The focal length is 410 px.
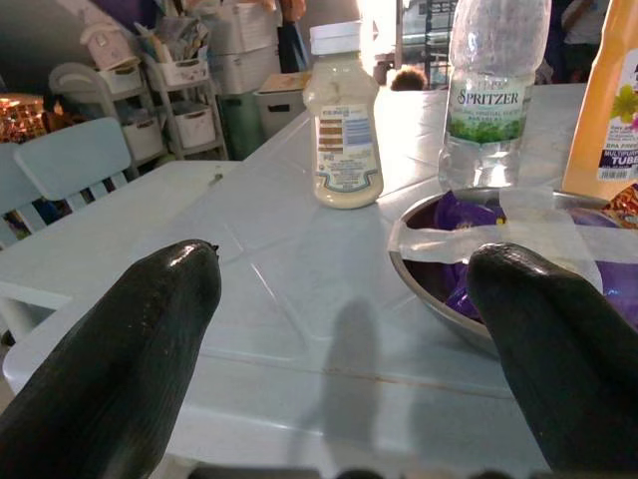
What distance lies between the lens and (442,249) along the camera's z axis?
22.9 centimetres

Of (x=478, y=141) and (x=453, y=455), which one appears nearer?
(x=453, y=455)

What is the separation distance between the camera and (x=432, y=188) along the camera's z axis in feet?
1.260

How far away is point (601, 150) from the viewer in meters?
0.304

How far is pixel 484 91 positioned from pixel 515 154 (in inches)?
2.33

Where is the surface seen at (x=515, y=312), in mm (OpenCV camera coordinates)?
(39, 15, 80)

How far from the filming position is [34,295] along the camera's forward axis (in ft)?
2.658

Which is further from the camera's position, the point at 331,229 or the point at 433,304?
the point at 331,229

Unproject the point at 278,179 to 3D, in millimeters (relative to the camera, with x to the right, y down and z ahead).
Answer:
(-46, -64, 448)

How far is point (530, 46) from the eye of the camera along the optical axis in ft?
0.936

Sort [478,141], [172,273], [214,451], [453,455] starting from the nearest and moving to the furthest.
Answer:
[172,273] < [453,455] < [214,451] < [478,141]

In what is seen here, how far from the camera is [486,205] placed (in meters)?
0.279

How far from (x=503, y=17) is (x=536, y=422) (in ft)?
0.945

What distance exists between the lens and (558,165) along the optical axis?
41.0 cm

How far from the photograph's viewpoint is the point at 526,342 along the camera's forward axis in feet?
0.249

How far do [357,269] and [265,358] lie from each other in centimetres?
9.2

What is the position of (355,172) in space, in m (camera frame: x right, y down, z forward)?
(0.029, -0.055, 0.339)

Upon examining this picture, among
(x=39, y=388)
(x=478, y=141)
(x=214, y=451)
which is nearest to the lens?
(x=39, y=388)

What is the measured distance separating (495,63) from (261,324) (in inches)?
9.58

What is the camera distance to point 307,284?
0.266 m

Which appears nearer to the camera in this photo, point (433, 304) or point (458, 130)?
point (433, 304)

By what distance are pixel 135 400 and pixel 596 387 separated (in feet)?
0.226

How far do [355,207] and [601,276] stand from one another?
0.197 meters
